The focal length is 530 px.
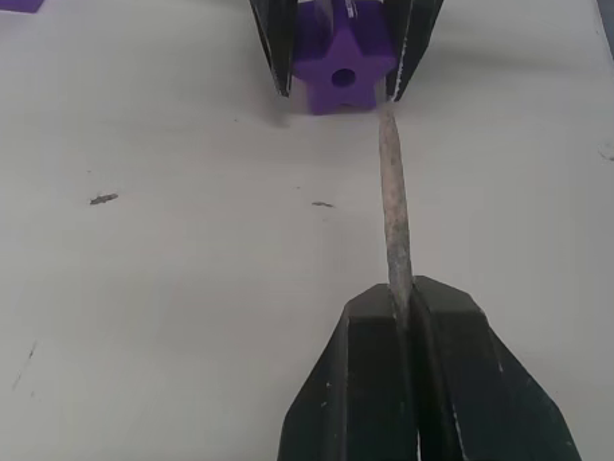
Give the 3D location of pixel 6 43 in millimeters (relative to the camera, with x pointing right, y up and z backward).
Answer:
(-102, 64, -191)

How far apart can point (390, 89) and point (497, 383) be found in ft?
0.389

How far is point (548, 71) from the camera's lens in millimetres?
186

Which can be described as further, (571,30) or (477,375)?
(571,30)

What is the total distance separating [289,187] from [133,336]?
0.058m

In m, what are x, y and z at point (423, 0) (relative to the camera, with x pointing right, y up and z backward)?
(0.033, 0.066, -0.150)

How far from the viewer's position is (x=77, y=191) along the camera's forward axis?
155mm

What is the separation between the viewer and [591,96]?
17.9 cm

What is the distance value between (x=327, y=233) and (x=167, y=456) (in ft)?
0.222

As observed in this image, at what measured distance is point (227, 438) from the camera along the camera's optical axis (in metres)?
0.117

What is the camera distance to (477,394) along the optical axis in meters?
0.063

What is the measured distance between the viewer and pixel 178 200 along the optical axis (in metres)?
0.152

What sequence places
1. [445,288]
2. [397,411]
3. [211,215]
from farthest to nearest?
[211,215], [445,288], [397,411]

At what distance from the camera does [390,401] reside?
6.3 cm

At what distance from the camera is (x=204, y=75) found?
0.595 ft

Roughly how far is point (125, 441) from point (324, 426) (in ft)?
0.232

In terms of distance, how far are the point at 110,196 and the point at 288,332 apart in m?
0.065

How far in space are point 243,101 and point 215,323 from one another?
0.254ft

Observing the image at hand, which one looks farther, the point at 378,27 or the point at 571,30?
the point at 571,30

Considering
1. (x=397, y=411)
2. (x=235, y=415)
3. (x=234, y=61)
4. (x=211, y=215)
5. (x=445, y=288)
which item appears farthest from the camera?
(x=234, y=61)

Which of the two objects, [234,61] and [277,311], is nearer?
[277,311]

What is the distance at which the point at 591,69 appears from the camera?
0.613 ft

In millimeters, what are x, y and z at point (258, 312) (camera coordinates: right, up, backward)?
(-12, -20, -133)
